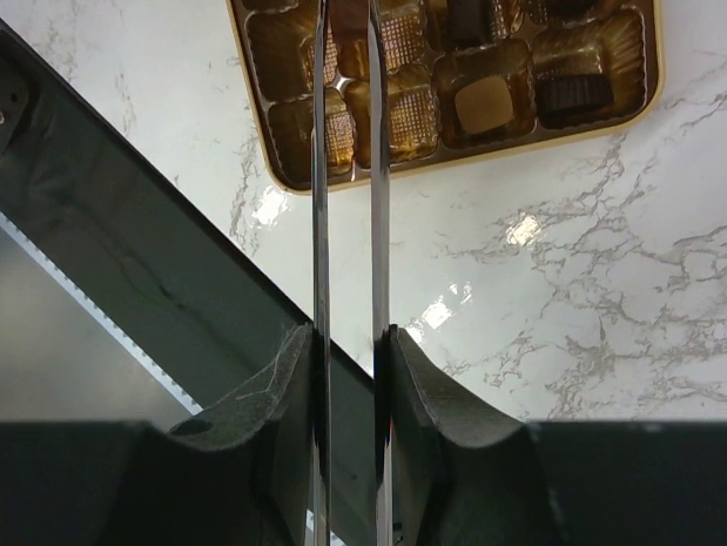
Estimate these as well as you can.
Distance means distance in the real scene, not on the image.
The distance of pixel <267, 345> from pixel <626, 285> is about 0.232 m.
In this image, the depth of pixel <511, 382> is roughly 0.291 m.
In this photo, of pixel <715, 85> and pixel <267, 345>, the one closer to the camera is pixel <715, 85>.
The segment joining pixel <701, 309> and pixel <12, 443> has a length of 0.305 m.
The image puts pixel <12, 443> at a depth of 0.033 m.
